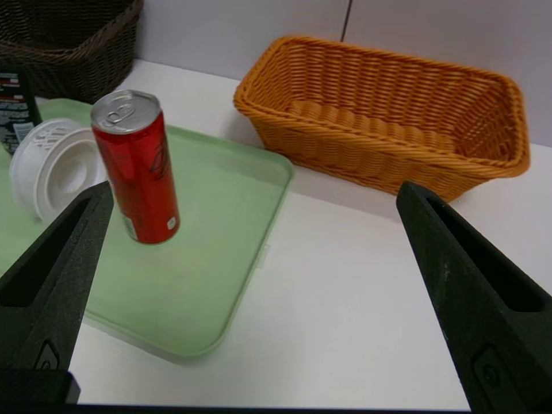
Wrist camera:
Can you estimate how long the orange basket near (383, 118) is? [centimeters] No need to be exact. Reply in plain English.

Roughly 29 cm at its longest.

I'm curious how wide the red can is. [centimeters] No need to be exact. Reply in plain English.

Close to 5 cm.

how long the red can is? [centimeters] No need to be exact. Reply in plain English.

I'd put the red can at 15 cm.

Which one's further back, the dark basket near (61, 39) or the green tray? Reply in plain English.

the dark basket

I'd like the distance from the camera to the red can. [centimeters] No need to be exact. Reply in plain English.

28 cm from the camera.

